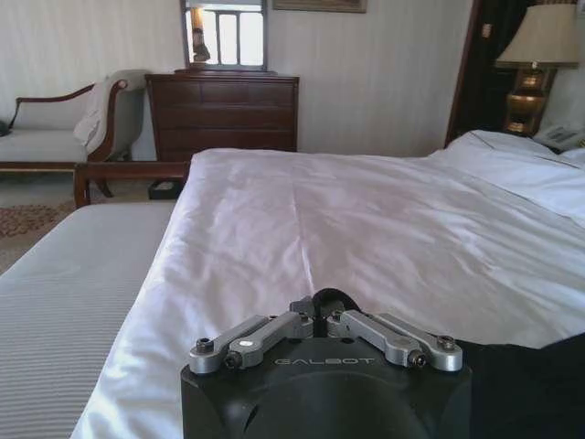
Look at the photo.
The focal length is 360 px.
Which of the surface at (303, 216) or the surface at (537, 176) is the shorter distance from the camera?
=> The surface at (303, 216)
is the surface at (442, 268) nearer to camera compared to the surface at (42, 57)
(yes/no)
=> Yes
Tell me: the surface at (40, 67) or the surface at (271, 152), which is nearer the camera?
=> The surface at (271, 152)
Find out if the surface at (470, 165) is farther than 2.6 meters from the camera
(yes/no)
=> No
In the actual world, the surface at (470, 165) is how far from the surface at (303, 216)? Report lengths in m.
=> ~0.85 meters
how far between the surface at (40, 67) and the surface at (442, 268)
Report lengths in m.
=> ~3.53 meters
